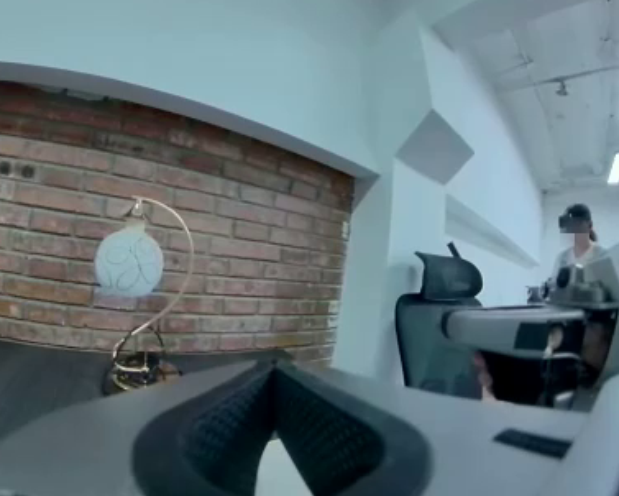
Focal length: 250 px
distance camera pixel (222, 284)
about 27.4 inches
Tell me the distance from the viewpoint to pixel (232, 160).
about 27.5 inches
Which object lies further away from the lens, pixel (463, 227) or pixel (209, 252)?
pixel (463, 227)
